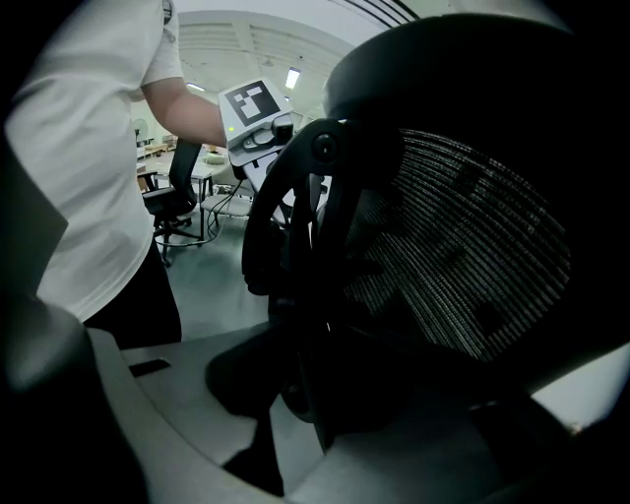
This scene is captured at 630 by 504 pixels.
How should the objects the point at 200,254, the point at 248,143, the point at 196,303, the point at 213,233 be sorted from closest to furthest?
the point at 248,143, the point at 196,303, the point at 200,254, the point at 213,233

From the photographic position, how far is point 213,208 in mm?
1084

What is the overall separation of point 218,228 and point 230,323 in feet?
3.671

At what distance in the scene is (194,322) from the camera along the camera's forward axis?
802 millimetres

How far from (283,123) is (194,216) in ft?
6.547

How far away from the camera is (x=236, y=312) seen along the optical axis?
3.242 ft

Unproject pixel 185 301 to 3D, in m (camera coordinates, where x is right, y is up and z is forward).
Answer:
(-0.980, -0.410, 0.865)

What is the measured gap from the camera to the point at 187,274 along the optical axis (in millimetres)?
1018

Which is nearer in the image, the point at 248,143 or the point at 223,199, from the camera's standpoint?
the point at 248,143

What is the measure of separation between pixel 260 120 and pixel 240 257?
4.747 feet

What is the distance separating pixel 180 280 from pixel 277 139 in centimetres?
138.7

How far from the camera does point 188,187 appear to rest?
0.943 m

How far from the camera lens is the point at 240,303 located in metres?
1.052

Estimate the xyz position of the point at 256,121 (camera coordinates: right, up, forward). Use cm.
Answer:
(-7.2, 15.1, 14.0)

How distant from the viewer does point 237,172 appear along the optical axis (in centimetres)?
19.4

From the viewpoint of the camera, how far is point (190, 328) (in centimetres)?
76.1

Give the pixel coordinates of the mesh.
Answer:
(463,257)
